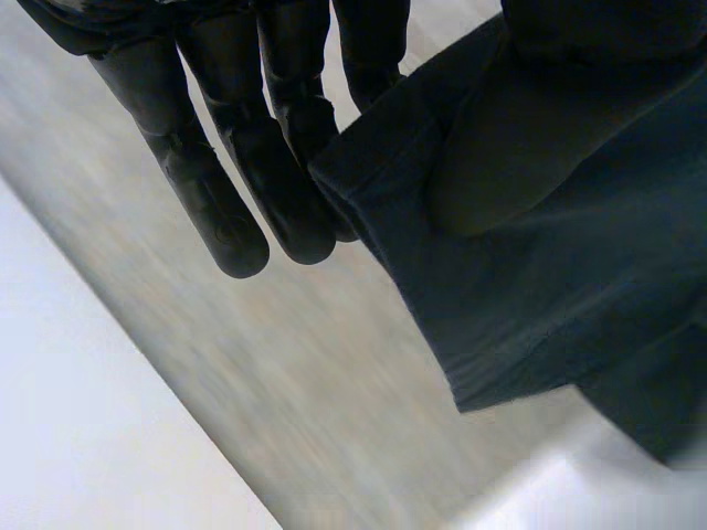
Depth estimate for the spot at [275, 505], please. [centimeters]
roughly 62.2 cm
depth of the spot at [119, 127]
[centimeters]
roughly 64.6 cm
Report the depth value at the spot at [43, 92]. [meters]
roughly 0.656 m
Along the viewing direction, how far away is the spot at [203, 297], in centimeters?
roughly 63.5 cm
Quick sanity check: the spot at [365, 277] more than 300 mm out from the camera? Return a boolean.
true
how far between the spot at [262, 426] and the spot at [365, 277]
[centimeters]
roughly 26.2 cm
